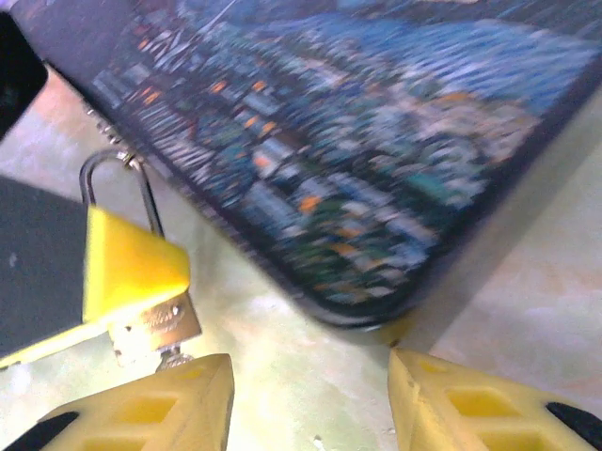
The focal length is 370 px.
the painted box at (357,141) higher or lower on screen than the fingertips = higher
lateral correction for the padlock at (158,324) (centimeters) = left by 5.3
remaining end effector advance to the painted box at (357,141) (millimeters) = 7
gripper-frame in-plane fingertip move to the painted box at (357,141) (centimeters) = right by 0.9, then up by 5.6
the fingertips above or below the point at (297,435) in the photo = above
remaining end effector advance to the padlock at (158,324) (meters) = 0.034
